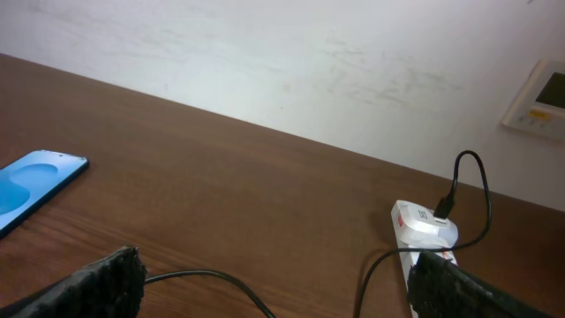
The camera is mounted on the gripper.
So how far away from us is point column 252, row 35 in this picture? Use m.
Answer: Approx. 0.559 m.
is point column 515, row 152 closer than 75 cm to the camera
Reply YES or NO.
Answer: YES.
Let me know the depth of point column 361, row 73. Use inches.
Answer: Approx. 21.7 in.
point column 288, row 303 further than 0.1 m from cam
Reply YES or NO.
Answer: YES.
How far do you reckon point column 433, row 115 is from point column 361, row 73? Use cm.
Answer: Approx. 16.4 cm.
